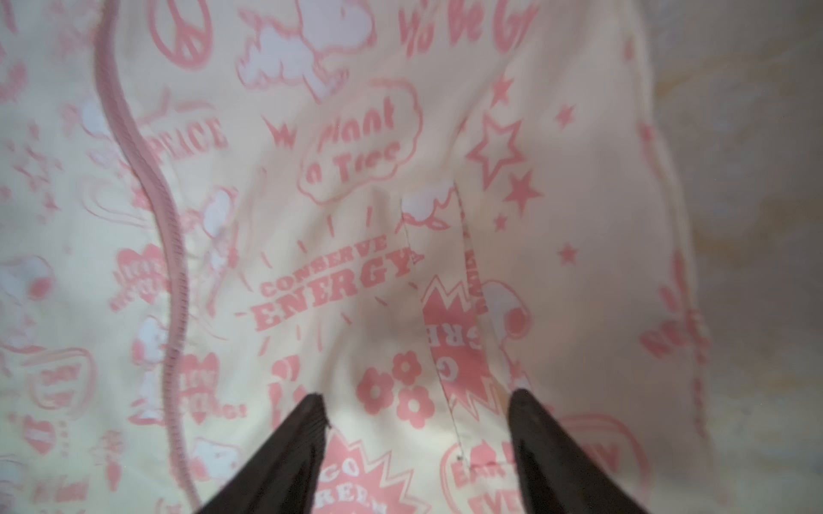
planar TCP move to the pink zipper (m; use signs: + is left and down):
0.146, -0.092
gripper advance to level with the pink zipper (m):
0.091
